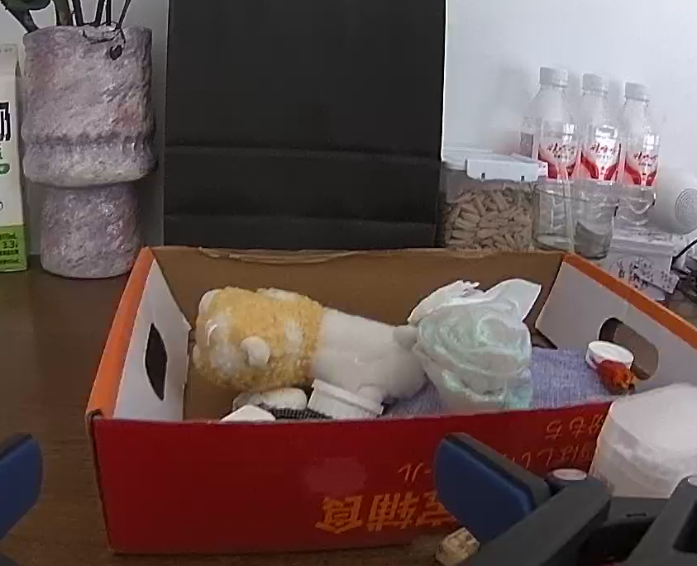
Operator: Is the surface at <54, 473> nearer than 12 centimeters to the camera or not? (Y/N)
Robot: N
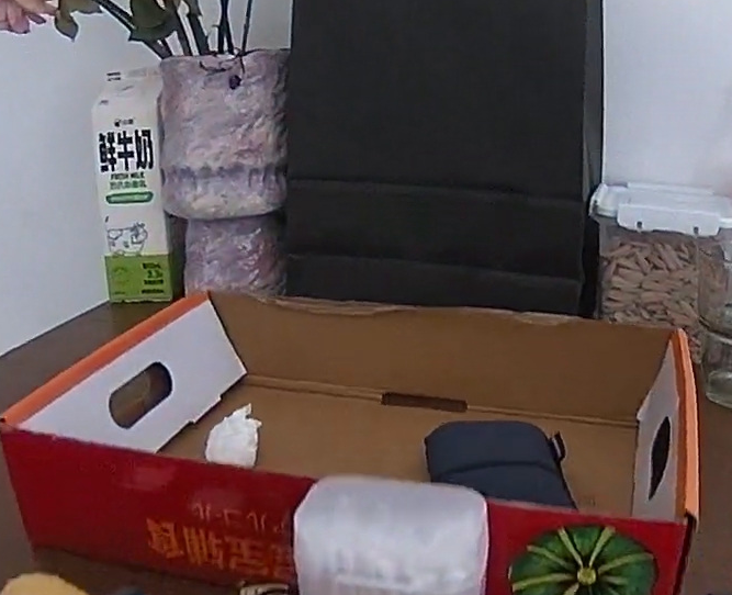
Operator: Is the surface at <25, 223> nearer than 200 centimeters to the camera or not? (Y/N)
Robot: Y
